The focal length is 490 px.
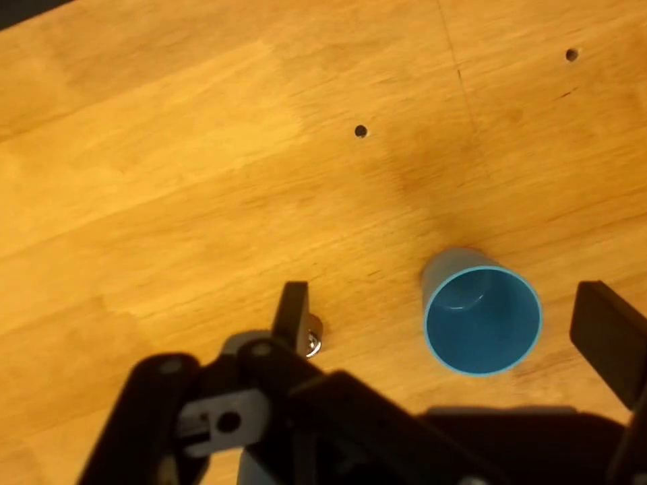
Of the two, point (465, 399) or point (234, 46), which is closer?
point (234, 46)

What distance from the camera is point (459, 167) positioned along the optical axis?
367 millimetres

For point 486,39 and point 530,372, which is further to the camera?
point 530,372

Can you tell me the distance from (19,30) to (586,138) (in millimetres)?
412

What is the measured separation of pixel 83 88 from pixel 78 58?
2.0 centimetres

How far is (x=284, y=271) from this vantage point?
0.399 metres

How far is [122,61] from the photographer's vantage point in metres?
0.363

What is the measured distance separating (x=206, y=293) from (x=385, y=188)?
0.167 metres

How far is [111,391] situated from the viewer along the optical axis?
1.441 ft

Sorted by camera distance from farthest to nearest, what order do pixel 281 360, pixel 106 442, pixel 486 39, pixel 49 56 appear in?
1. pixel 49 56
2. pixel 486 39
3. pixel 281 360
4. pixel 106 442

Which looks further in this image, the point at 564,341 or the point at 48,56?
the point at 564,341

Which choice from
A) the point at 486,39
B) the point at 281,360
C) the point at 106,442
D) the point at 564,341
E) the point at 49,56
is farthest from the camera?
the point at 564,341

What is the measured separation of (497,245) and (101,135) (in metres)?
0.312

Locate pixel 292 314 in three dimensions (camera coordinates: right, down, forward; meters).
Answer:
(-0.008, 0.019, 0.134)

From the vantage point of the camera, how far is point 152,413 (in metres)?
0.093

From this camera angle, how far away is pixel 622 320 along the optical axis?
12.9 cm

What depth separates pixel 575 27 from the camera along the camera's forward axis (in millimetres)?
335

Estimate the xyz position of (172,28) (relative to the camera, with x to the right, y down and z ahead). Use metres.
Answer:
(-0.105, -0.150, 0.355)

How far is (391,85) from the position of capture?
354 mm

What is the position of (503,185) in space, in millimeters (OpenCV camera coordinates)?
(137, -43, 368)

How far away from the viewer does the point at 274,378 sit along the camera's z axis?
4.10 inches

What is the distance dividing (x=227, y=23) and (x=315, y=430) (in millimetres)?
328

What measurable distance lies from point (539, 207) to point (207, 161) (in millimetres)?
255
